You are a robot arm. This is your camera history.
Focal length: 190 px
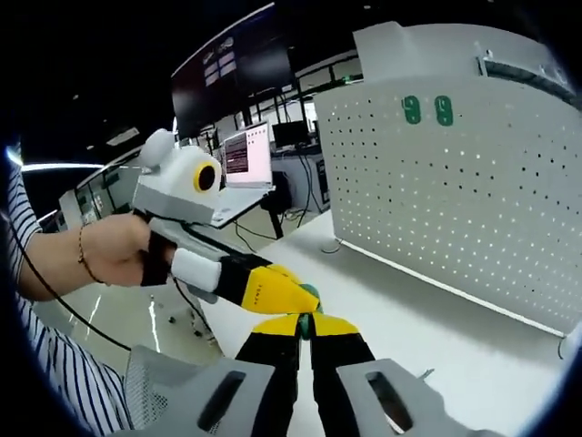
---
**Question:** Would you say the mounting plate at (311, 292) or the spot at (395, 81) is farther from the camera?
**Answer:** the spot at (395, 81)

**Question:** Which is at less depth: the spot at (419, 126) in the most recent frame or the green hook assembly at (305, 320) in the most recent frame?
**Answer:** the green hook assembly at (305, 320) in the most recent frame

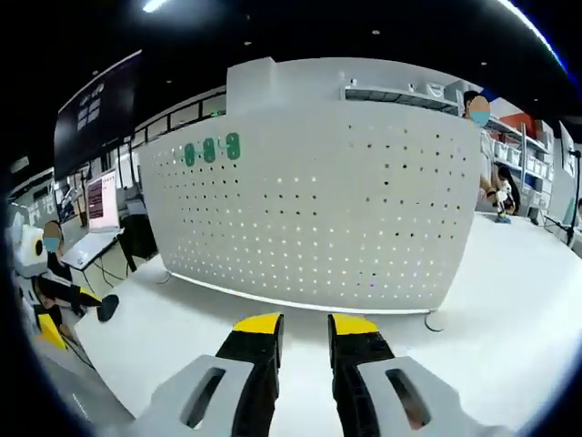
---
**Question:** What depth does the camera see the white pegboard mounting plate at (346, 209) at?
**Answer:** 27.4 centimeters

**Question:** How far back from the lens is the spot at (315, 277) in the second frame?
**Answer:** 33.3 centimeters

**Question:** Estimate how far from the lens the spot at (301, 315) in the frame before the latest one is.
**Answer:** 11.1 centimeters

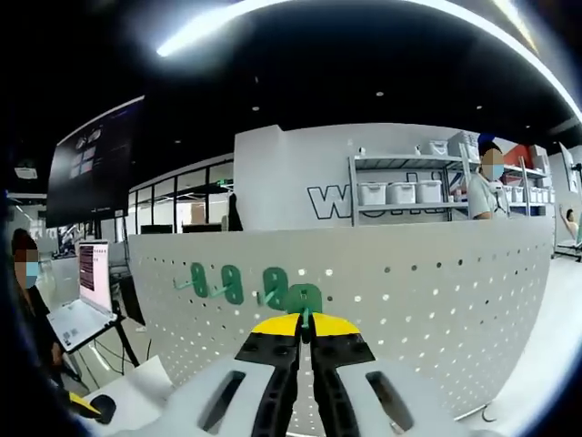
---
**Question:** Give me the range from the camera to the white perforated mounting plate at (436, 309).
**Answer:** 14.0 centimeters

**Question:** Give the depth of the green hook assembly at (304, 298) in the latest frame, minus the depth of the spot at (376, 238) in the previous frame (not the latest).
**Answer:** -15.3 centimeters

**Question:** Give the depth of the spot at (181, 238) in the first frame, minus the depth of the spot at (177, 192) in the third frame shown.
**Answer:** -367.8 centimeters

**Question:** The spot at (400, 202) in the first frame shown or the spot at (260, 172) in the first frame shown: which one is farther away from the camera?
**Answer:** the spot at (260, 172) in the first frame shown

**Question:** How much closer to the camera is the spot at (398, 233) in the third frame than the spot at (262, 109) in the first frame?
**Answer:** 469.4 centimeters

